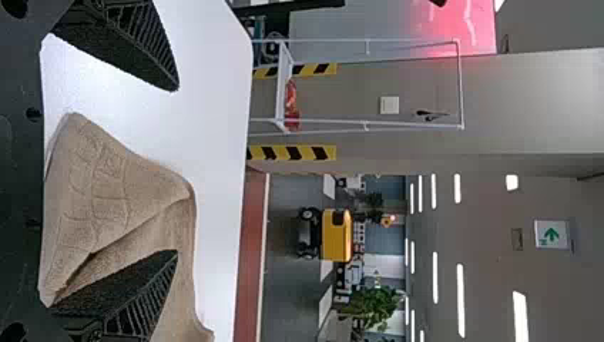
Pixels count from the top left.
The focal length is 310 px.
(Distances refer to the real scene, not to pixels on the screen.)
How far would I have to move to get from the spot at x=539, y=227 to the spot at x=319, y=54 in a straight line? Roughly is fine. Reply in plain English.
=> About 8 feet apart.
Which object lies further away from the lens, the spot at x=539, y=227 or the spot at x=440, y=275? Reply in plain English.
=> The spot at x=440, y=275 is the more distant one.
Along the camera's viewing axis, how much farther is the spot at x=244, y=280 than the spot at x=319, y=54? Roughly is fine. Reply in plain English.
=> Estimated 1 foot.
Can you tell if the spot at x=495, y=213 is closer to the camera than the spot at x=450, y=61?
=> no
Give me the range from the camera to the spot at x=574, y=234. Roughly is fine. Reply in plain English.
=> 8 feet or so.
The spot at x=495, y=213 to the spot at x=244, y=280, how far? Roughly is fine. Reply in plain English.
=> ~12 feet
